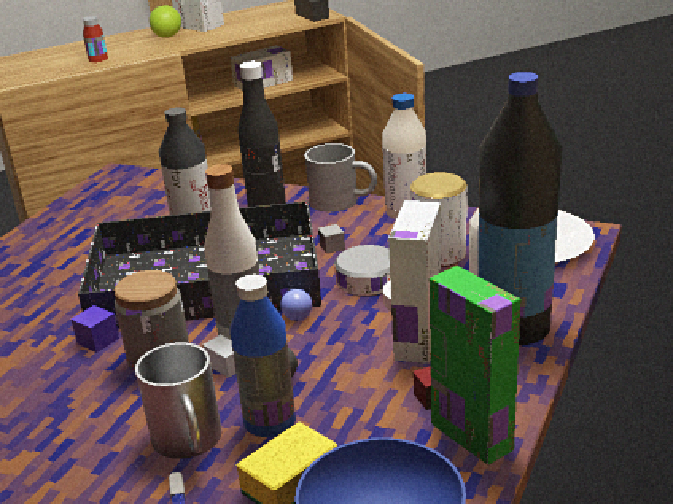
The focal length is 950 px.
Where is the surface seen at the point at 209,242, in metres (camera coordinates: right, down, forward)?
(-0.145, -0.011, 1.089)

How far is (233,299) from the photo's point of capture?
3.638ft

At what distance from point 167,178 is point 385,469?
0.644 metres

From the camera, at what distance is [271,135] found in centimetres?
141.2

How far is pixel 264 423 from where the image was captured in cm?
100.0

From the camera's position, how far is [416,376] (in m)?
1.038

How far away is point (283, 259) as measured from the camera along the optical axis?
1.345 metres

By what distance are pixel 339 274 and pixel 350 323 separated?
8.3 centimetres

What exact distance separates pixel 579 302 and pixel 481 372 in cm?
34.4

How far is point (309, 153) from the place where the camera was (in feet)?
4.870

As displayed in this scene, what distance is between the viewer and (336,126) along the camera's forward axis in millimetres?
2405

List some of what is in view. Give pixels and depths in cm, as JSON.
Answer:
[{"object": "bottle", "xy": [521, 205], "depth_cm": 104.1}, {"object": "sponge", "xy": [280, 468], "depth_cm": 90.6}, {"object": "mug", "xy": [178, 401], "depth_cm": 95.2}]

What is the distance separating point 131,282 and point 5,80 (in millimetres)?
1083

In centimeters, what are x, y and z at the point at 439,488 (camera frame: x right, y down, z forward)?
(9.8, 22.3, 88.9)

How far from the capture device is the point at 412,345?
3.610ft
